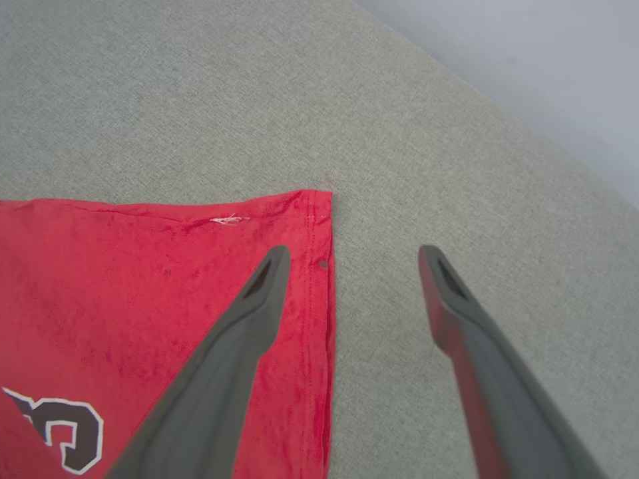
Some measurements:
For the surface at <599, 172> versus the surface at <370, 440>, closer to the camera is the surface at <370, 440>.
From where the picture was taken, the surface at <321, 273> is about 24.6 cm away.
In camera coordinates, the surface at <210, 411> has a depth of 6.3 cm.
Checking the surface at <477, 156> against the surface at <359, 360>, the one with less depth is the surface at <359, 360>.
Seen from the camera, the surface at <64, 148> lies at a depth of 26.2 cm.
The vector from the surface at <64, 148> to the surface at <321, 273> has a length of 21.9 cm.
